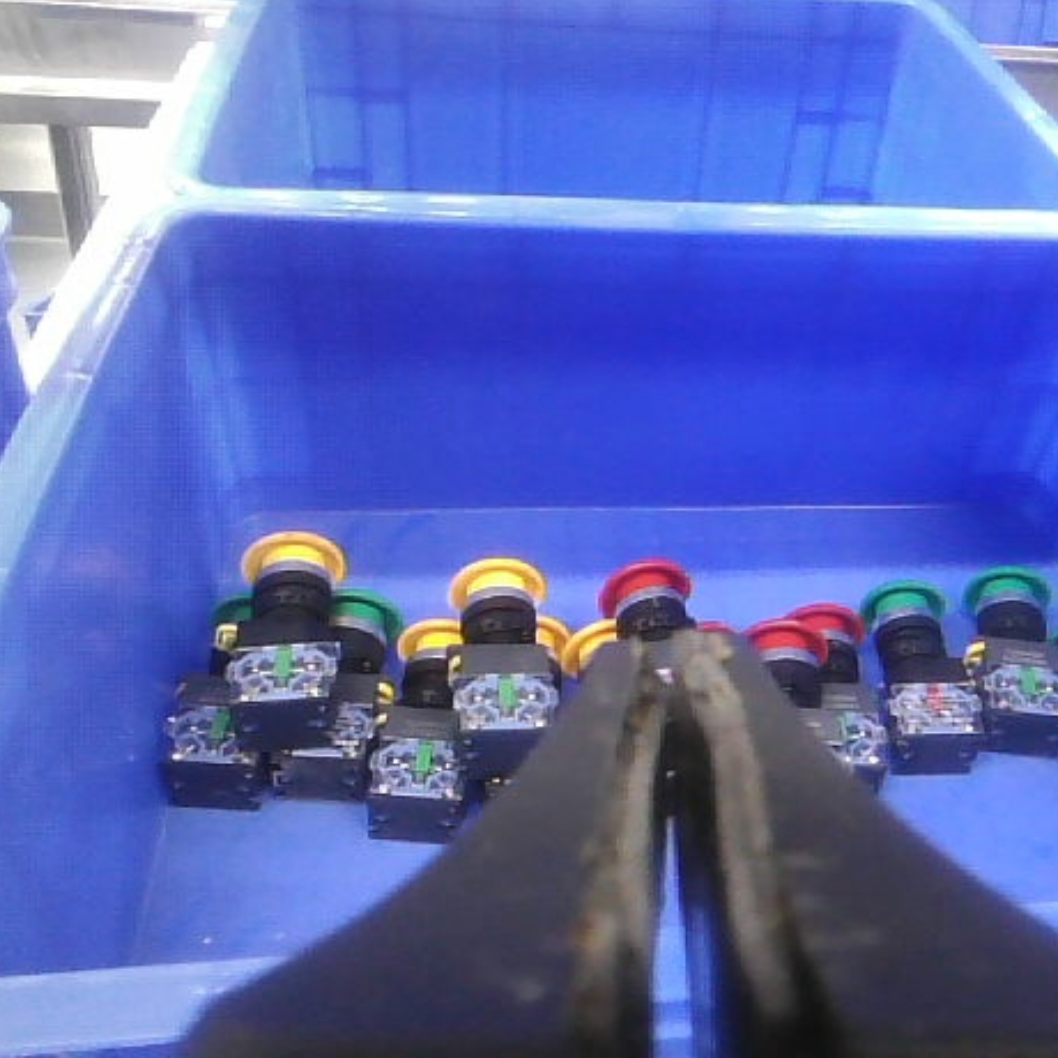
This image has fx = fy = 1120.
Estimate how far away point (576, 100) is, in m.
0.759
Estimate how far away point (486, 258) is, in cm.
46.5
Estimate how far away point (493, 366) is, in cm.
49.9
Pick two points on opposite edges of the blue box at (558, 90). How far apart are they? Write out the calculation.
True size ≈ 43.0 cm
Endpoints: (210, 70), (1051, 120)
Size in pixels = √((1051 − 210)² + (120 − 70)²) = 842 px
